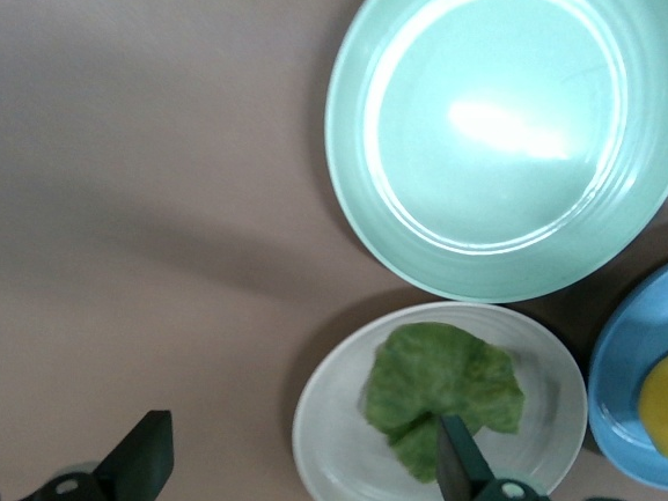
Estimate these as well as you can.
For point column 308, row 463 versus point column 295, row 61, closer to the camera is point column 295, row 61.
The distance from the camera to point column 28, row 456 is 12.3 inches.
Along the camera's viewing axis, point column 213, row 496 is 13.0 inches out.
The distance from the camera to point column 6, row 300 is 11.0 inches.
